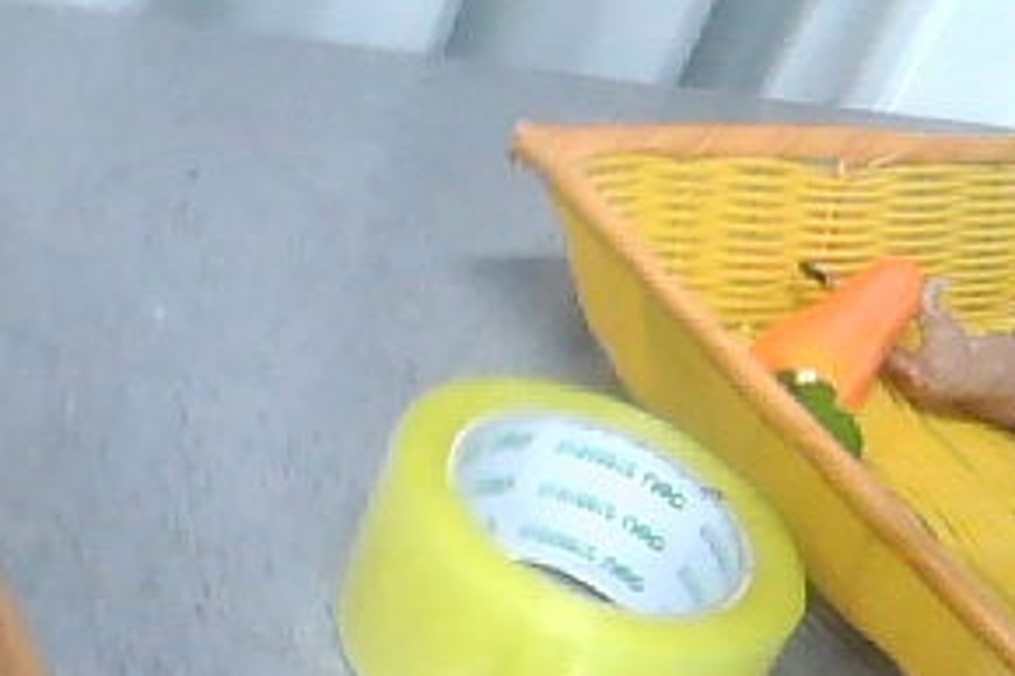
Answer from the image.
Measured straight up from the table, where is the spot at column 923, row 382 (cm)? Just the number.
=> 1.6
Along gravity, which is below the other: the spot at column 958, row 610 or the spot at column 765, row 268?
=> spot at column 765, row 268
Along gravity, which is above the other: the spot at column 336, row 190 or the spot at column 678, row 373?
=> spot at column 678, row 373
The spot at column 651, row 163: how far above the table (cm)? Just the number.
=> 6.1
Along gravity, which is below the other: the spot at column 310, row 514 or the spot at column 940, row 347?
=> spot at column 310, row 514
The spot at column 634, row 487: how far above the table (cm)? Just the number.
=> 2.9
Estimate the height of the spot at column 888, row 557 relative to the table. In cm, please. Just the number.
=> 4.8
